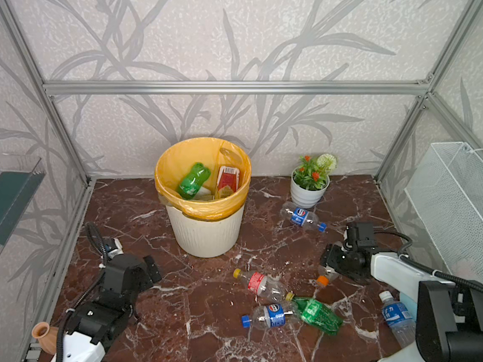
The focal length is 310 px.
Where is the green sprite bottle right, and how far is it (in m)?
(317, 313), 0.859 m
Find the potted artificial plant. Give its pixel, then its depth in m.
(310, 180), 1.036 m
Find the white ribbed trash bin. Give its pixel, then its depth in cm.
(197, 237), 90.4 cm
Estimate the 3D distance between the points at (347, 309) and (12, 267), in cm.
95.2
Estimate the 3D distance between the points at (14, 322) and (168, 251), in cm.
46.7
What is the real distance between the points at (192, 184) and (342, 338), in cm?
61.0
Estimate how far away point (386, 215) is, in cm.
112.7
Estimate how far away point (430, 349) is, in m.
0.471
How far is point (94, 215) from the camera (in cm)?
111.5
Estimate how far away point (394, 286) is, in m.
0.603
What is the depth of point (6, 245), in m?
0.659
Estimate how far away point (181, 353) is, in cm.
82.2
